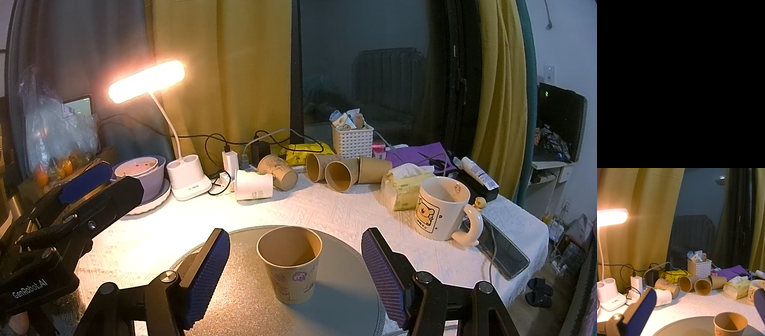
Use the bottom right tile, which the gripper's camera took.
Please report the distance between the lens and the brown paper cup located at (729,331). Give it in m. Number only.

0.21

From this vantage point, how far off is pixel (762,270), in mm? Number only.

1098

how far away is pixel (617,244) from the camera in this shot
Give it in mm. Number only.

472

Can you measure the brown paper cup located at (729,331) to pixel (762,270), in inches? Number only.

44

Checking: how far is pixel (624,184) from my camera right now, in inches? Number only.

17

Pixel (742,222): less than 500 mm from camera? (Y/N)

N

